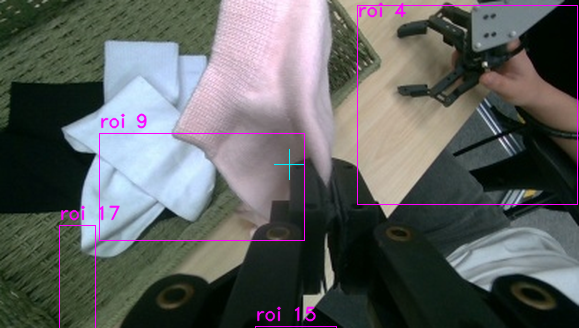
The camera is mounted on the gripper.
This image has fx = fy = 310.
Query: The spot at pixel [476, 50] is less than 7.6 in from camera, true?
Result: no
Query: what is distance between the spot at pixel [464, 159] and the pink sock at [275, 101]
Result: ~58.5 in
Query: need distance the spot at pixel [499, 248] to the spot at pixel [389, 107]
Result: 11.7 in
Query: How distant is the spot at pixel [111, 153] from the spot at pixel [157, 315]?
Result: 11.1 in or so.
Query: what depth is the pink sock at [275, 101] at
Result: That's 4.3 in.
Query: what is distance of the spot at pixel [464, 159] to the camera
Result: It's 53.9 in away.
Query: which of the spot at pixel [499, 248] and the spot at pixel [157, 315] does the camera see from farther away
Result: The spot at pixel [499, 248] is farther.
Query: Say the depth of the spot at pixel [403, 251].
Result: Depth: 2.6 in.
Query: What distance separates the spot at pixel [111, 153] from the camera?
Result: That's 11.4 in.
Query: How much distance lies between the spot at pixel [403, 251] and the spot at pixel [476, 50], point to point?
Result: ~14.9 in
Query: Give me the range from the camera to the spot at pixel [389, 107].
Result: Close to 17.3 in.
